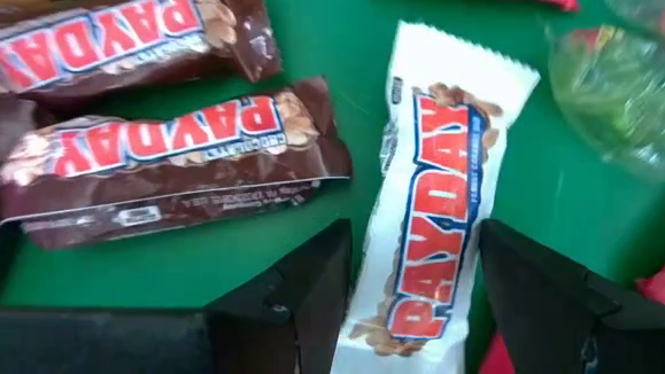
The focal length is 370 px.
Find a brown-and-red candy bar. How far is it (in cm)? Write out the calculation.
Pixel: (108, 178)
Edges: (165, 121), (182, 224)
Size in pixels = sqrt((182 - 165)^2 + (224 - 121)^2) = 104 px
Actual size: about 2.8 cm
Depth = focal length * actual size / size in pixels = 370 * 2.8 / 104 = 10.0 cm
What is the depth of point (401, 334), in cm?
10.1
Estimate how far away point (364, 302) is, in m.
0.10
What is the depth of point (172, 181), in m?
0.10
